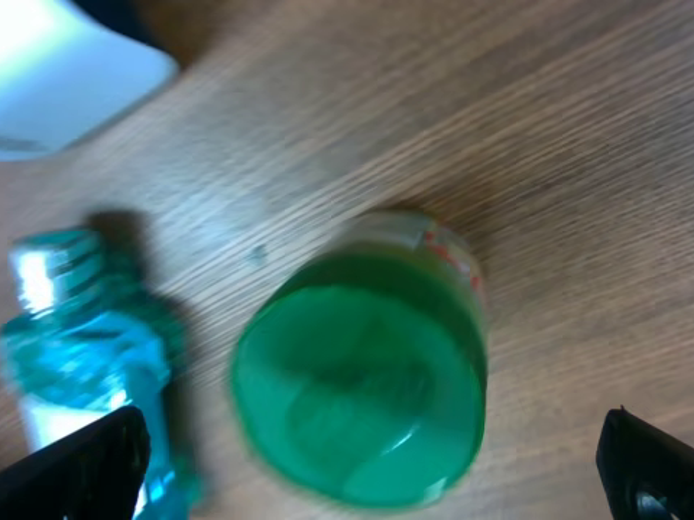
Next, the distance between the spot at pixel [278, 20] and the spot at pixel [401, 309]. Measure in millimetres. around 125 mm
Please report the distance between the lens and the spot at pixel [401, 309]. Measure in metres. around 0.106 m
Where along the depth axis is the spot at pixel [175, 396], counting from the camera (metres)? around 0.245 m
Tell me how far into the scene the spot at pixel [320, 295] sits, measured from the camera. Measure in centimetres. around 11.0 cm
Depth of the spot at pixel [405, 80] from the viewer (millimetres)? around 167 mm
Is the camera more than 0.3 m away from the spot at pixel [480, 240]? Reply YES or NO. NO
